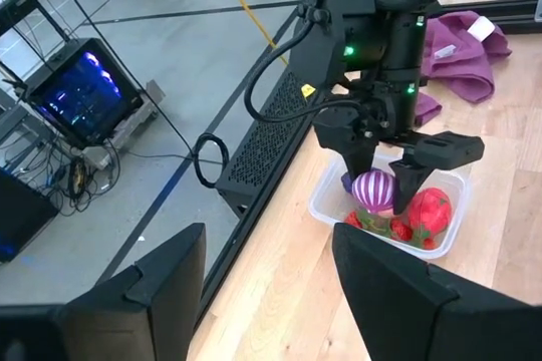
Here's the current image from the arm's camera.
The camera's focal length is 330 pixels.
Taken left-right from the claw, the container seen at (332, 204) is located 12 centimeters to the right.
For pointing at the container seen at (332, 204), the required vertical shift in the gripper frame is down.
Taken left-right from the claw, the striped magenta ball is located 14 centimeters to the right.
